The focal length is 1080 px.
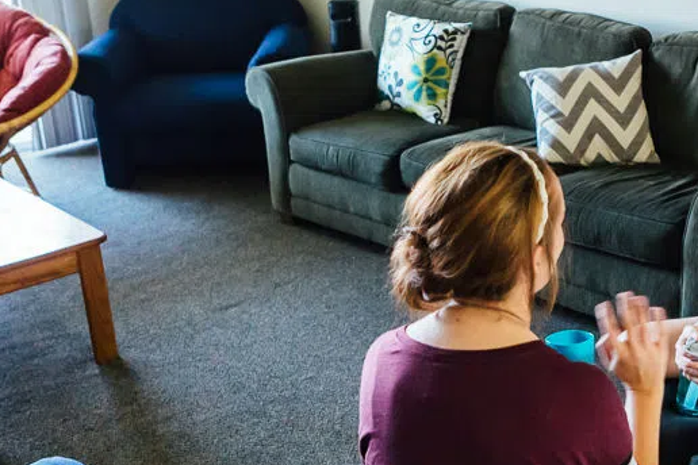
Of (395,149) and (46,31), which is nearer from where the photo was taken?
(395,149)

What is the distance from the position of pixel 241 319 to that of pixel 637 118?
142cm

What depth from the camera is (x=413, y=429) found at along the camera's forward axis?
4.08ft

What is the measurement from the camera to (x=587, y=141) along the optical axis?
11.2 ft

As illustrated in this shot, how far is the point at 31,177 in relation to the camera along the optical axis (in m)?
4.95

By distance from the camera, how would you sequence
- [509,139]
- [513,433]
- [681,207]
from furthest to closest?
[509,139] > [681,207] > [513,433]

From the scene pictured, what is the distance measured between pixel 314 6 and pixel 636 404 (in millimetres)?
4151

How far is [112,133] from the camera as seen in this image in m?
4.79

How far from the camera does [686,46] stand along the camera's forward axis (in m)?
3.44

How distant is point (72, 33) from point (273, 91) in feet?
5.45

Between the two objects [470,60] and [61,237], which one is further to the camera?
[470,60]

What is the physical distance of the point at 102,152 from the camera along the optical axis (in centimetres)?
484

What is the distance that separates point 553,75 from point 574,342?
166 cm

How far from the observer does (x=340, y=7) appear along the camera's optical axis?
15.2 feet

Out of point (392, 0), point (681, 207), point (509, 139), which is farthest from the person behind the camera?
point (392, 0)

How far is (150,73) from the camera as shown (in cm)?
519

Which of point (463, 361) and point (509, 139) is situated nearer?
point (463, 361)

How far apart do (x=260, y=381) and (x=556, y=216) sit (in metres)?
1.90

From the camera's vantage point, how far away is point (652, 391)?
1.35 meters

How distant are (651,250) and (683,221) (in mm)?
125

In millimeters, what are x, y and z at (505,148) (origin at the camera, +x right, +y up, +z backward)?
(193, 105, -1328)

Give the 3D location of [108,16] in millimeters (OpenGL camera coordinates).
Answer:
(-1150, 1049, -5552)

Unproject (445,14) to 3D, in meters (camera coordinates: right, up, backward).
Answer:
(0.38, 0.84, -4.20)
